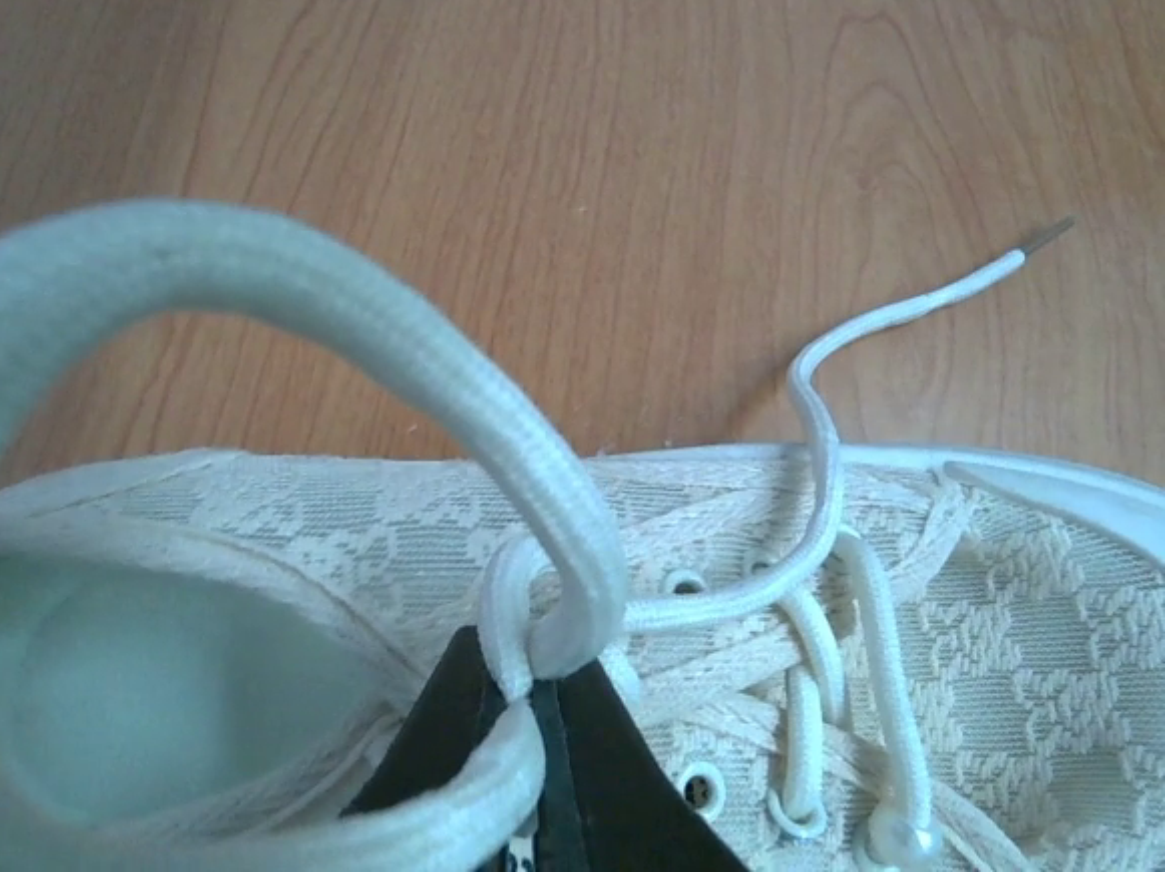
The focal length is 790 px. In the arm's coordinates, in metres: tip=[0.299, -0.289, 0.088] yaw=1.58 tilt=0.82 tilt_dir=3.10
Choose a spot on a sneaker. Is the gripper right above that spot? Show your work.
Sneaker: pixel (881, 656)
Going straight down, the gripper lands at: (521, 677)
Offset right in the image ≈ 0.056 m
Offset up in the image ≈ 0.004 m
Image right, in the arm's axes = (cos(yaw), sin(yaw)) = (cos(1.58), sin(1.58)) = (-0.009, 1.000)
Image up, in the arm's axes = (-sin(yaw), cos(yaw)) = (-1.000, -0.009)
Move = offset right * image right + offset up * image up = 0.056 * (-0.009, 1.000) + 0.004 * (-1.000, -0.009) = (-0.005, 0.056) m
Target = tip + move = (0.299, -0.289) + (-0.005, 0.056) = (0.294, -0.233) m
Length of the move = sqrt((-0.005)^2 + 0.056^2) = 0.056 m
Lined up (within 0.02 m)? 0.056 >= 0.02, so no
